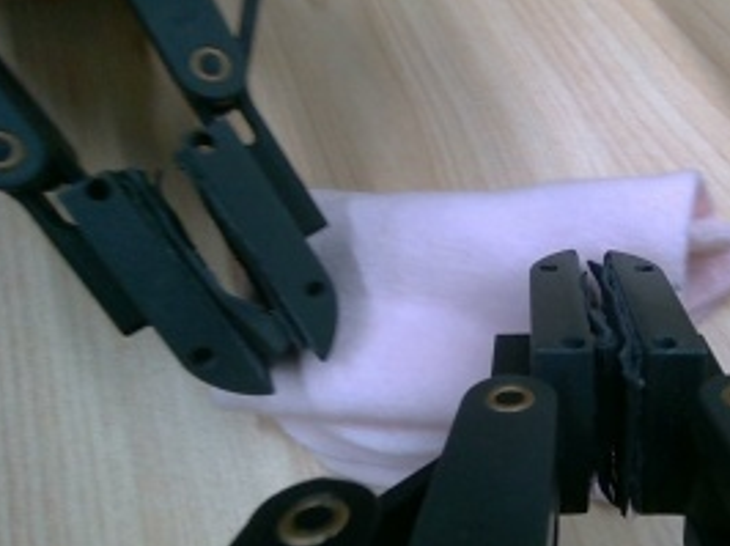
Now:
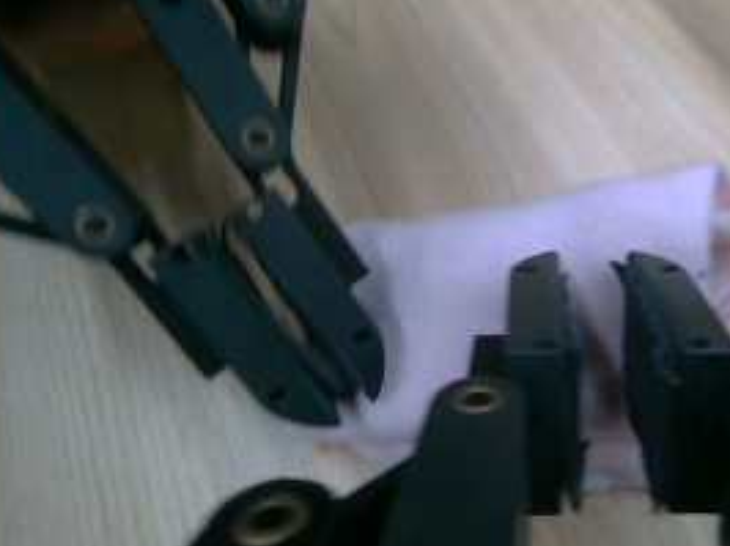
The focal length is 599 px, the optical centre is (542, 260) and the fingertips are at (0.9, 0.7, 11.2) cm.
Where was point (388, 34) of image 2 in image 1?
[359, 0]
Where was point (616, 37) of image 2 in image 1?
[598, 18]
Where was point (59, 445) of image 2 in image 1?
out of view
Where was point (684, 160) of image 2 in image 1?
[662, 154]
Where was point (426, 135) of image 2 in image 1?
[393, 111]
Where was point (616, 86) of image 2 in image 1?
[594, 70]
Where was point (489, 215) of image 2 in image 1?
[461, 199]
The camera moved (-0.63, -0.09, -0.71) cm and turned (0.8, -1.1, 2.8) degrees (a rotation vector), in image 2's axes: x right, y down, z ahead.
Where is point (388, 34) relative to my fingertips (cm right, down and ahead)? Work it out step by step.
Match in image 1: (359, 0)
Lens distortion: small
Corrected for the turn = (359, 0) rotated by (-0.8, 1.1, -2.8) degrees = (360, 20)
Disparity in x = 360 - 388 = -28 px
Pixels from centre = 360 - 542 = -182 px
Depth = (focal length × move right - pixels from centre × move ahead) / disparity = (599 × (-0.63) - (-182) × (-0.71)) / (-28) = (-377.37 - 129.22) / (-28) = -506.59 / (-28) = 18.1 cm
Right of the camera = (x - centre x) × depth / focal length = (388 - 542) × 18.1 / 599 = -4.7 cm
Down from the camera = (y - centre y) × depth / focal length = (34 - 260) × 18.1 / 599 = -6.8 cm
From the fingertips = (right, down, depth) - fingertips = (-4.7, -6.8, 18.1) - (0.9, 0.7, 11.2) = (-5.6, -7.5, 6.9) cm
Between the fingers? no
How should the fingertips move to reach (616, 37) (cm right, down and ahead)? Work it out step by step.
Match in image 1: (598, 18)
Lens distortion: small
Corrected for the turn = (598, 18) rotated by (-0.8, 1.1, -2.8) degrees = (598, 25)
Disparity in x = 598 - 616 = -18 px
Pixels from centre = 598 - 542 = 56 px
Depth = (focal length × move right - pixels from centre × move ahead) / disparity = (599 × (-0.63) - 56 × (-0.71)) / (-18) = (-377.37 - (-39.76)) / (-18) = -337.61 / (-18) = 18.8 cm
Right of the camera = (x - centre x) × depth / focal length = (616 - 542) × 18.8 / 599 = 2.3 cm
Down from the camera = (y - centre y) × depth / focal length = (37 - 260) × 18.8 / 599 = -7.0 cm
From the fingertips = (right, down, depth) - fingertips = (2.3, -7.0, 18.8) - (0.9, 0.7, 11.2) = (1.4, -7.7, 7.6) cm
Between the fingers? no
